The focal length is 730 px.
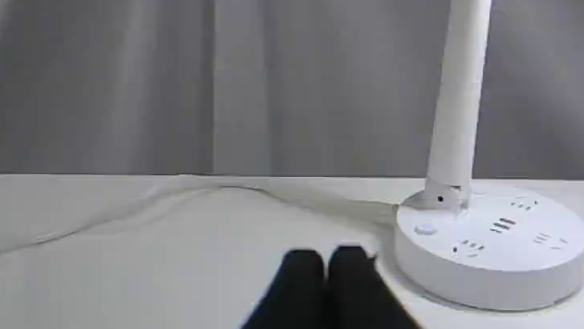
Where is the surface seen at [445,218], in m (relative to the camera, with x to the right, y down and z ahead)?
(0.119, 0.042, 0.564)

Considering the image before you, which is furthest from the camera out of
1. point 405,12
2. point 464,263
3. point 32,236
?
point 405,12

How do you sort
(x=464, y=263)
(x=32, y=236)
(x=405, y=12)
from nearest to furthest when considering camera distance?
(x=464, y=263) → (x=32, y=236) → (x=405, y=12)

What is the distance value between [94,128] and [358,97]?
0.544 metres

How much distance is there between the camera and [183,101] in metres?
1.462

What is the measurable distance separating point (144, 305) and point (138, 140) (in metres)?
1.011

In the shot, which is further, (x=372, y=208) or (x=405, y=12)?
(x=405, y=12)

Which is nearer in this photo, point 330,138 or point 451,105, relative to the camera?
point 451,105

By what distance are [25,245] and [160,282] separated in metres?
0.132

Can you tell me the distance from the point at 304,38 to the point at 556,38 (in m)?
0.507

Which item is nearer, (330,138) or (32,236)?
(32,236)

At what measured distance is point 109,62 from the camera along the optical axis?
146.1 cm

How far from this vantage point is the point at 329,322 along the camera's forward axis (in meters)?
0.095

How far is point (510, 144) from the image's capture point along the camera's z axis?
1487mm

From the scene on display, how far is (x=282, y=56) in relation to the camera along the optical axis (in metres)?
1.422

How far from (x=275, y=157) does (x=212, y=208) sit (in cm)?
82.6

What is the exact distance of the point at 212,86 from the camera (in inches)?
57.14

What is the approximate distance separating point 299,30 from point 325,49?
64 mm

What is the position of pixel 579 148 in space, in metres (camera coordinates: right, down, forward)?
(0.598, -0.034, 1.501)

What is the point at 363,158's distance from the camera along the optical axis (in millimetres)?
1470

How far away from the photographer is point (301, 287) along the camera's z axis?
3.98 inches

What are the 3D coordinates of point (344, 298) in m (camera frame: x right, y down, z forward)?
(0.007, 0.018, 0.097)

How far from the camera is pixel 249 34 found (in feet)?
4.638
